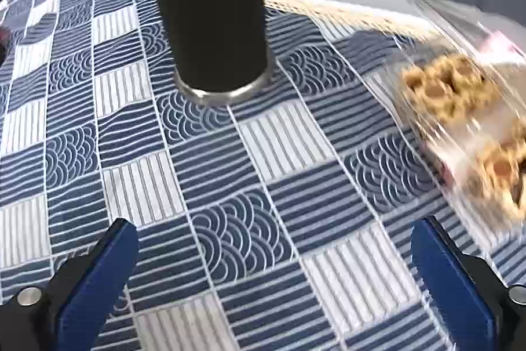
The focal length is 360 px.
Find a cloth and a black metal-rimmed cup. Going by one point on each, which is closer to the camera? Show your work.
Cloth: at (272, 315), depth: about 24.4 cm
Black metal-rimmed cup: at (211, 3), depth: about 28.6 cm
Compare the depths: 24.4 < 28.6
Closer: cloth
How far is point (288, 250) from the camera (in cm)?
27.5
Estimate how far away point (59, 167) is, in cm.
33.7
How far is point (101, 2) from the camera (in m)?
0.533
